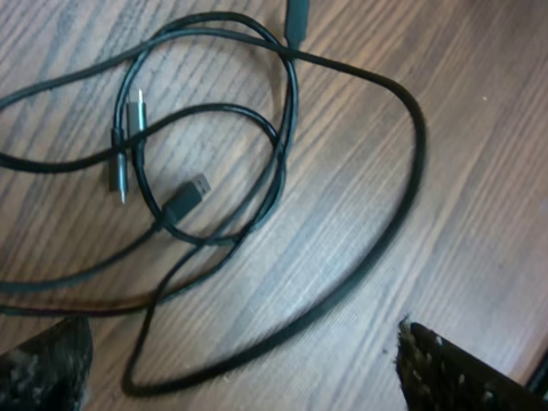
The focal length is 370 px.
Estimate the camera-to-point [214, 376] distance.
0.259 metres
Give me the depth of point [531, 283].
0.356 metres
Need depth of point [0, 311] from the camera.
0.202 metres
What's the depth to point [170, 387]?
0.249 metres
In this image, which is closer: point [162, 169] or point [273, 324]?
point [162, 169]
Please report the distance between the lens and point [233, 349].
0.261 metres
